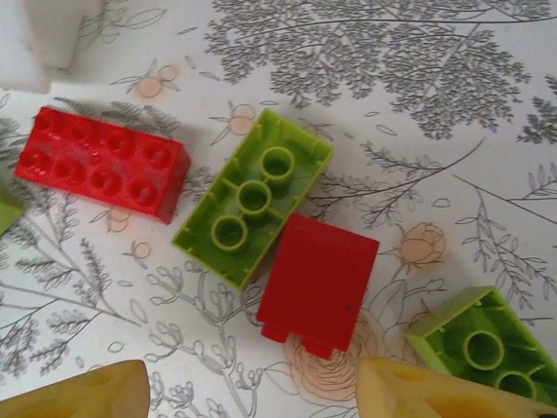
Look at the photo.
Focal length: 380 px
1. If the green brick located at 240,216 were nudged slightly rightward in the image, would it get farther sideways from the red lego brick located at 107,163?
Yes.
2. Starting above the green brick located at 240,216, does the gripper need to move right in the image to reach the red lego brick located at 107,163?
No.
